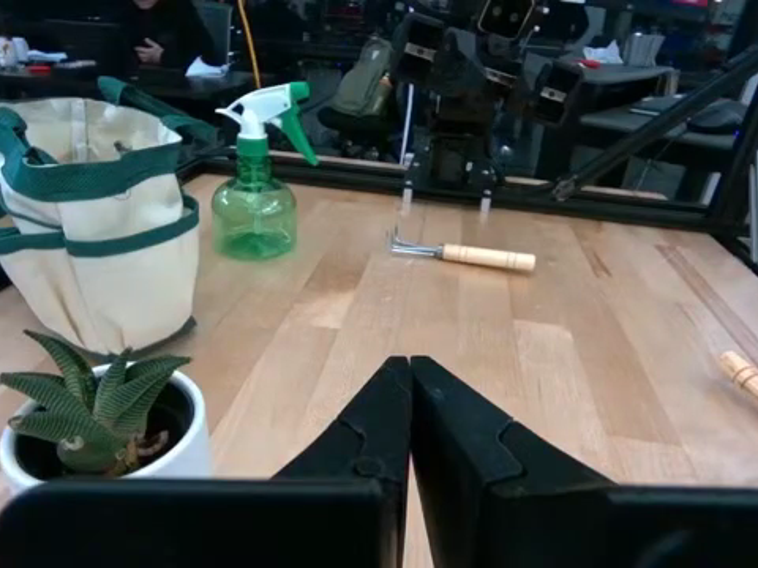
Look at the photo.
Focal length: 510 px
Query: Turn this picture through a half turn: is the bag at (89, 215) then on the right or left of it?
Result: right
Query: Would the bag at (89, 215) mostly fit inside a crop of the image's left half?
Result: yes
